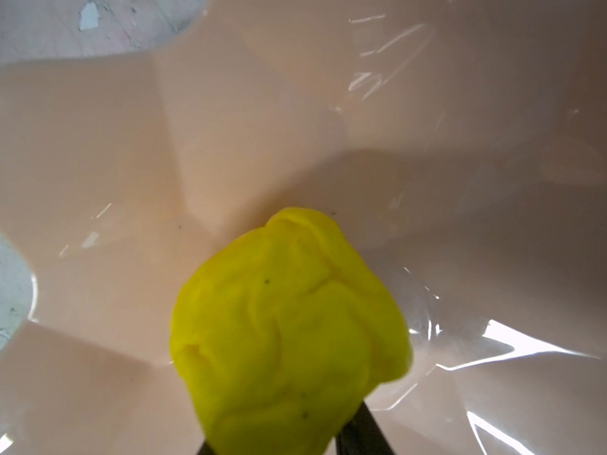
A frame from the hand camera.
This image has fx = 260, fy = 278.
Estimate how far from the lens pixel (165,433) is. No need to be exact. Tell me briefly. Somewhere near 100 mm.
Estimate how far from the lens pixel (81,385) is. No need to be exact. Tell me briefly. Somewhere near 88 mm.
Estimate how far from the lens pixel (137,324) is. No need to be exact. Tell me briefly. Somewhere near 94 mm.
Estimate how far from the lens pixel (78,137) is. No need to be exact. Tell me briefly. Somewhere near 62 mm.
